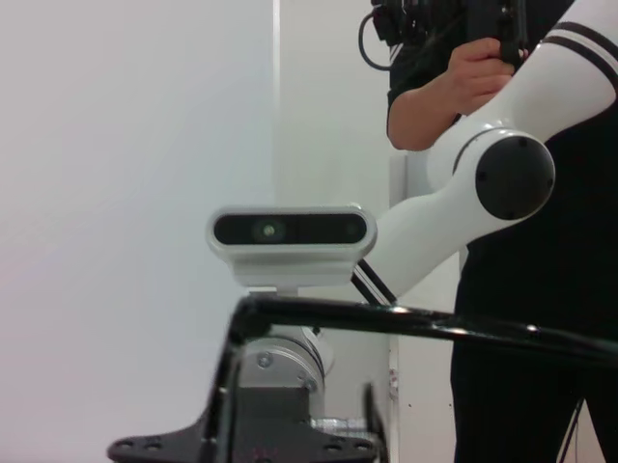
Q1. the spot at pixel column 404, row 353 vs the spot at pixel column 248, row 128, which is further away
A1. spot at pixel column 404, row 353

Q2. i need the depth for the spot at pixel column 174, row 245
Report lengths in centimetres.
A2. 77.1

Q3. dist the spot at pixel column 174, row 245 to the spot at pixel column 337, row 44, in centimetres?
A3. 133.9

Q4. Check: the spot at pixel column 267, row 154 nearer than 50 cm to camera? Reply YES or NO.
A4. NO.

Q5. Does the spot at pixel column 337, row 44 or the spot at pixel column 85, row 90 sit farther from the camera?
A5. spot at pixel column 337, row 44

